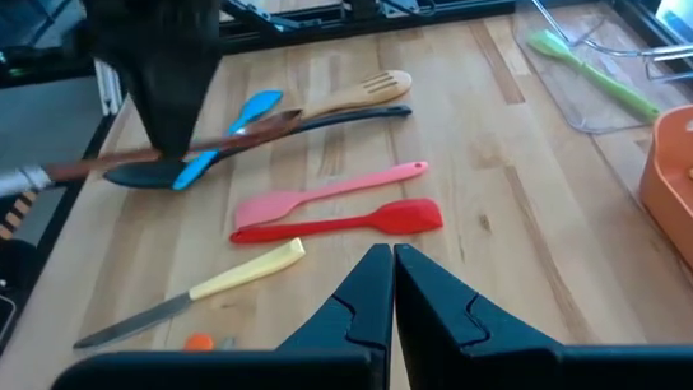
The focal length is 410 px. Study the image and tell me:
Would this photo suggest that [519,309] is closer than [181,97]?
No

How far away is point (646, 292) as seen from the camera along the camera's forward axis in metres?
0.325

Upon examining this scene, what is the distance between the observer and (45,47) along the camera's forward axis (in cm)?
70.5

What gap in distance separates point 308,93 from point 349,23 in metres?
0.151

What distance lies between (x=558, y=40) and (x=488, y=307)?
58.4 centimetres

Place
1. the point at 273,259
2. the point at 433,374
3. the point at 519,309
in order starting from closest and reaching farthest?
1. the point at 433,374
2. the point at 519,309
3. the point at 273,259

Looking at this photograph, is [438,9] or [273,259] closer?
[273,259]

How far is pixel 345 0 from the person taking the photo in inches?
24.40

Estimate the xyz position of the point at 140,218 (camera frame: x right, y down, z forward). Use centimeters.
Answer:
(-22.3, 2.6, 45.5)

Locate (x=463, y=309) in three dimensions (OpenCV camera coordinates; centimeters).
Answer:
(2.0, 2.0, 7.1)

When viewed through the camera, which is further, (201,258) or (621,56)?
(621,56)

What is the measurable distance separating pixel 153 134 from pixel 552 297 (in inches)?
12.60

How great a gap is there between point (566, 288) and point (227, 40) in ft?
1.881

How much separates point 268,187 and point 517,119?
0.294 m

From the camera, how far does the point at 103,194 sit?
487 mm

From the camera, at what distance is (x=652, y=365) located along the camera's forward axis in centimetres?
3.5

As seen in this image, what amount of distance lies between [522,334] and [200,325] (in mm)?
353

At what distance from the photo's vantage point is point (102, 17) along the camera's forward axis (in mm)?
224

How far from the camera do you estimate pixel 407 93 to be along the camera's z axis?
52.9 centimetres

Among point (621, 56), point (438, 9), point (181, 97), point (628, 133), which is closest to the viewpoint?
point (181, 97)

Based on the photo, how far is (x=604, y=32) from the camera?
1.808 ft

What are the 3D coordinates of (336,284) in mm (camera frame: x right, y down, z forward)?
(-8, 80, 371)

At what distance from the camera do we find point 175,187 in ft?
1.427
